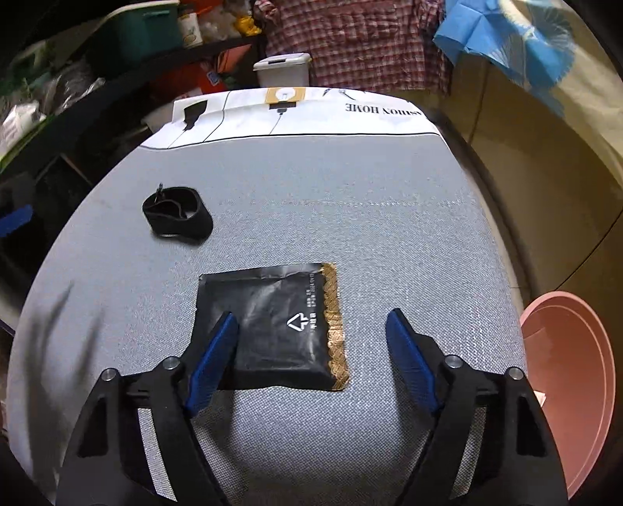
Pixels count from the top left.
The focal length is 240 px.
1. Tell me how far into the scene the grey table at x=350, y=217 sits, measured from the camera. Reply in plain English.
The camera is separated from the grey table at x=350, y=217 by 16.3 cm.
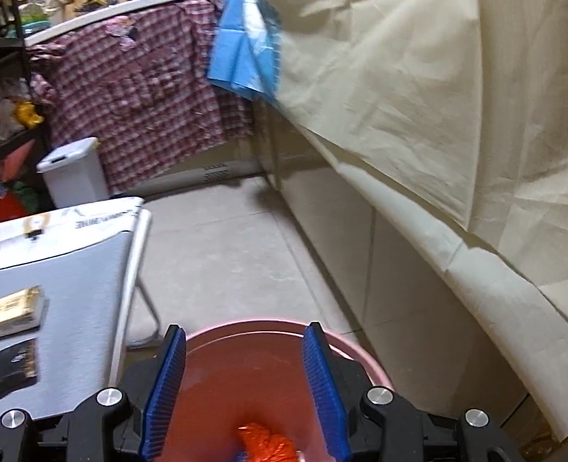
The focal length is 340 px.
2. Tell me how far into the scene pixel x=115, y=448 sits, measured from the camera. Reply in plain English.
The camera is separated from pixel x=115, y=448 by 5.4 cm.
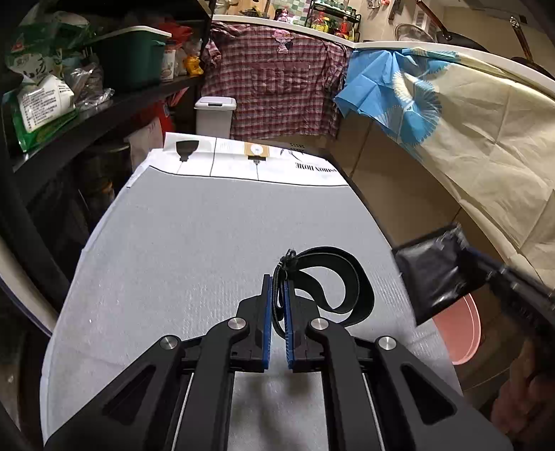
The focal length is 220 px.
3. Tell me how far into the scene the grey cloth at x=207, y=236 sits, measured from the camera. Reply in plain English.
The camera is separated from the grey cloth at x=207, y=236 by 28.7 cm.
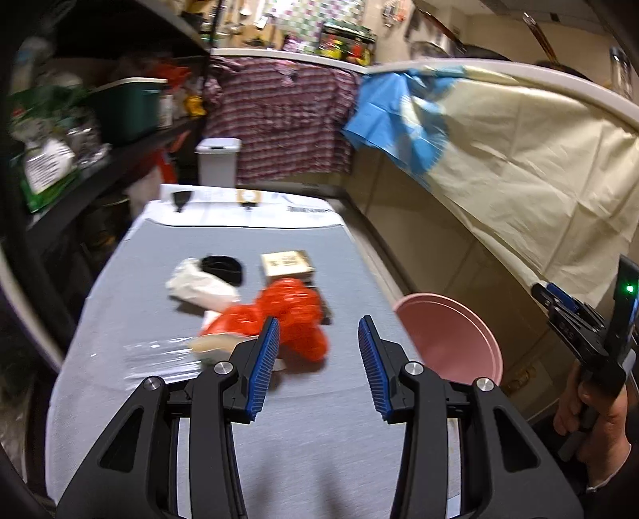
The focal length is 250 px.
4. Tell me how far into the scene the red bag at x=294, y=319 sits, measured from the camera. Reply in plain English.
The camera is separated from the red bag at x=294, y=319 by 22.6 cm.
